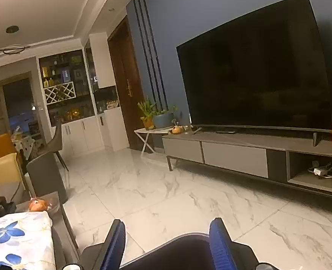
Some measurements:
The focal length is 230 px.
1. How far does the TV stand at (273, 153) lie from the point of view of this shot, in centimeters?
Its depth is about 126.9 cm.
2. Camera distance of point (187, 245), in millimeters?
Estimated at 292 mm.
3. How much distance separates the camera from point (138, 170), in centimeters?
Somewhere near 280.9 cm.
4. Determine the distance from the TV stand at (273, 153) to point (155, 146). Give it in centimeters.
About 234.1 cm, straight-line.
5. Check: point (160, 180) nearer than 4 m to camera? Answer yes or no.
yes
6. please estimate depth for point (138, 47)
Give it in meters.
Roughly 3.382 m.
